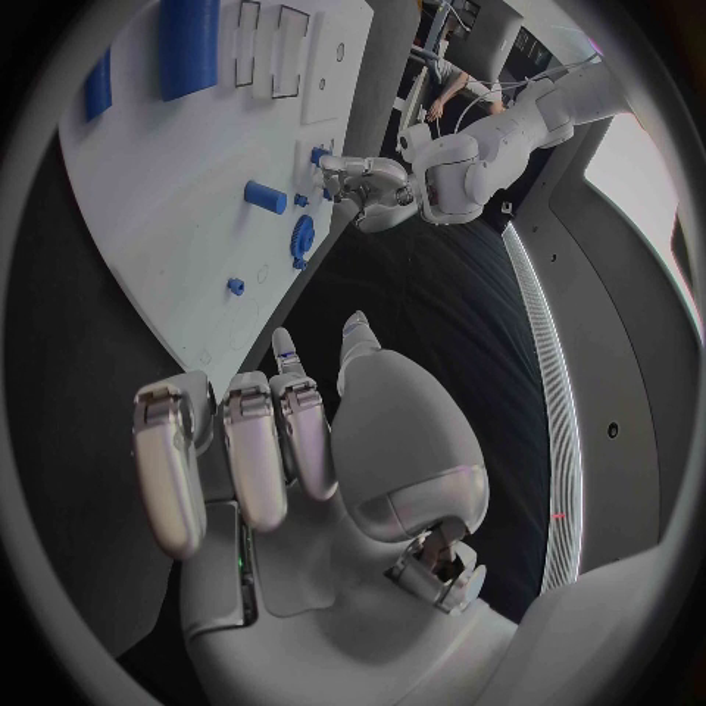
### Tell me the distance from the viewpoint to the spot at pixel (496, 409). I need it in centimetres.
Around 84.7 cm.

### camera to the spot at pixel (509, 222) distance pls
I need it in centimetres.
Maybe 217.8 cm.

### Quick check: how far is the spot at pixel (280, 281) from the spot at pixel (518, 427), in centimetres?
Straight line: 128.2 cm.

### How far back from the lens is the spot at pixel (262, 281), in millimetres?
It's 252 mm away.

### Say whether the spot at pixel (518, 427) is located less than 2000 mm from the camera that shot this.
yes

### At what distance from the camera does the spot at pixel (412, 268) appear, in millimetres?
About 1086 mm from the camera.

